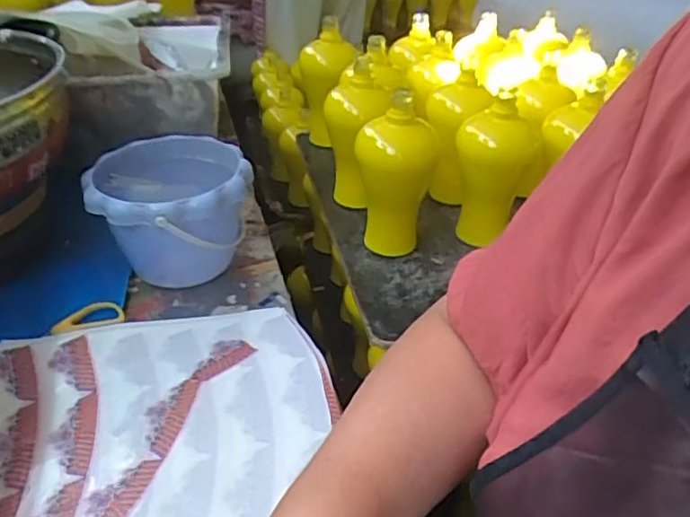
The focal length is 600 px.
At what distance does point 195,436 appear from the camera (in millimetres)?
459

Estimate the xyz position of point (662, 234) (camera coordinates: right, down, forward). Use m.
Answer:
(0.120, -0.009, 0.226)

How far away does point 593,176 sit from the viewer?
0.833ft

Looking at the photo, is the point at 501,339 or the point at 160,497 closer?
the point at 501,339

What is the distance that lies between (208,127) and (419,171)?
33.6 centimetres

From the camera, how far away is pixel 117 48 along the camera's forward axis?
751mm

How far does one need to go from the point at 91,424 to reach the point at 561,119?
64.2cm

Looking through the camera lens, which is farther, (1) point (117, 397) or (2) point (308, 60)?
(2) point (308, 60)

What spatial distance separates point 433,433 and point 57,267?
48.3cm

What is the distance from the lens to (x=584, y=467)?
22.6cm

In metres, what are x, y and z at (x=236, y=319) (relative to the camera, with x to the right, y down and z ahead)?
(-0.103, 0.059, 0.571)

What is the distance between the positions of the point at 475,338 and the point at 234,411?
0.728 feet

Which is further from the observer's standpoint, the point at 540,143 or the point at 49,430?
the point at 540,143

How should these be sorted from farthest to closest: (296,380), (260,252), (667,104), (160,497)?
(260,252)
(296,380)
(160,497)
(667,104)

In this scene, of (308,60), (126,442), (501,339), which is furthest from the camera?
(308,60)

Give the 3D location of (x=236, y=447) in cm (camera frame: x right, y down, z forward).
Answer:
(-8.2, 14.3, 45.2)

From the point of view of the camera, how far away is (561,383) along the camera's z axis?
0.833 feet

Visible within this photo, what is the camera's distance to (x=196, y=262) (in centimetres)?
58.5

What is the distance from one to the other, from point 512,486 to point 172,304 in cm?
42.9

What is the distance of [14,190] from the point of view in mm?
531

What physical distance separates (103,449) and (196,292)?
198 millimetres

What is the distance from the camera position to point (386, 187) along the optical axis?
27.46 inches

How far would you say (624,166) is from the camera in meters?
0.244
